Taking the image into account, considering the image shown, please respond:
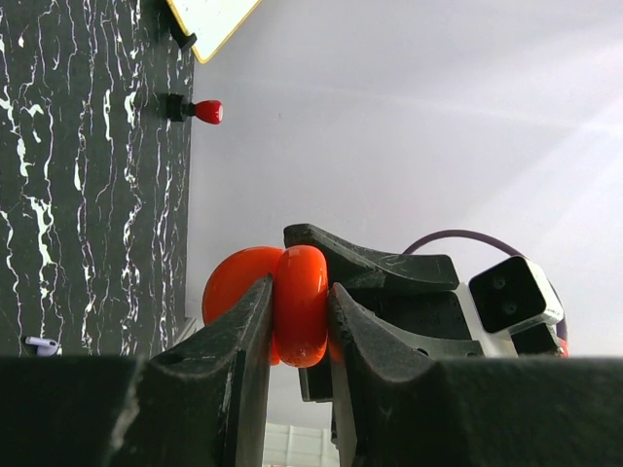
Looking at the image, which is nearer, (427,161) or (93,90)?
(93,90)

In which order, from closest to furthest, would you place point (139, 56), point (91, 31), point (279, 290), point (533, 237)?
point (279, 290)
point (91, 31)
point (139, 56)
point (533, 237)

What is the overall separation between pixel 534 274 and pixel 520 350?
0.047 m

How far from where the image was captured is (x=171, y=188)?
2.033 ft

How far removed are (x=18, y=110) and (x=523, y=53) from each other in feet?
2.521

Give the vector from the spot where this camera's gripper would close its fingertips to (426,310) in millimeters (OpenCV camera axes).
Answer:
(77, 27, 83)

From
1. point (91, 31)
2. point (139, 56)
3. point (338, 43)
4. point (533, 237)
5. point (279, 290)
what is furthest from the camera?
point (533, 237)

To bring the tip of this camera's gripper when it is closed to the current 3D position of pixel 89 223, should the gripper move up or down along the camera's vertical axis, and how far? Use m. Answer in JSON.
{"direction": "up", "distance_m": 0.032}

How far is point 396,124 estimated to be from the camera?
71.2cm

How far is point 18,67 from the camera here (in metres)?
0.276

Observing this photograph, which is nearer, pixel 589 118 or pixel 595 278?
pixel 589 118

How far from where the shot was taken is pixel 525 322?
8.89 inches

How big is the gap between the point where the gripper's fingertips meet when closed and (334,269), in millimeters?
47

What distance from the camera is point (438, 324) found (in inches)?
8.95

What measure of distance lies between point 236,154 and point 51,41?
432mm

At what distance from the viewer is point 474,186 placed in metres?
0.729

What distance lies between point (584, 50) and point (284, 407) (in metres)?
0.916

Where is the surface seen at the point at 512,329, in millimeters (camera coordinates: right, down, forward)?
(128, 57, 232)

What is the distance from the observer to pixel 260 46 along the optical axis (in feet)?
2.274

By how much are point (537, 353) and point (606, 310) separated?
72.9 centimetres

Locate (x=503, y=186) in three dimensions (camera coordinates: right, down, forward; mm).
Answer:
(383, -95, 727)

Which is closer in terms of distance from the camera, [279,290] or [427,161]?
[279,290]

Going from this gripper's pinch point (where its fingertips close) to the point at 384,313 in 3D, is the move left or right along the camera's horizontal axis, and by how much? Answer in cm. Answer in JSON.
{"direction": "right", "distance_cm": 5.1}

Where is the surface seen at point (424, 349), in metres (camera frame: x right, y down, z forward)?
(0.060, 0.057, 0.190)

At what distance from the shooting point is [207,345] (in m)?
0.082

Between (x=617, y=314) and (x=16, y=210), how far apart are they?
1.005 m

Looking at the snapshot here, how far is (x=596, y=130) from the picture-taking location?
2.307 feet
